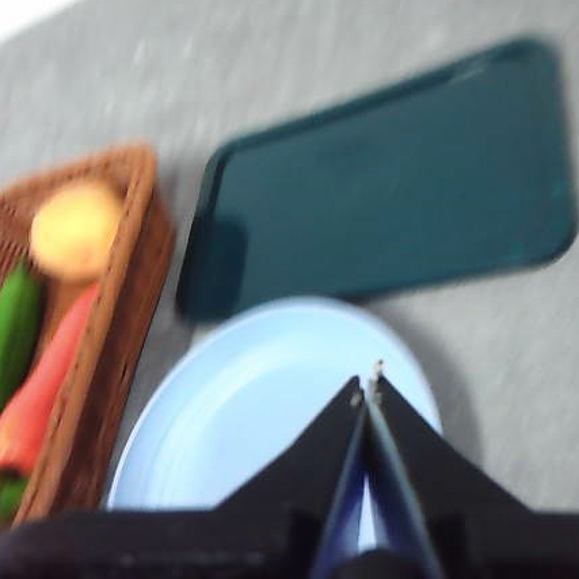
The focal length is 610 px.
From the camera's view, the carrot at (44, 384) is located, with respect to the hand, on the left.
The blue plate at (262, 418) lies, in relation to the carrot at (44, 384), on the right side of it in the image.
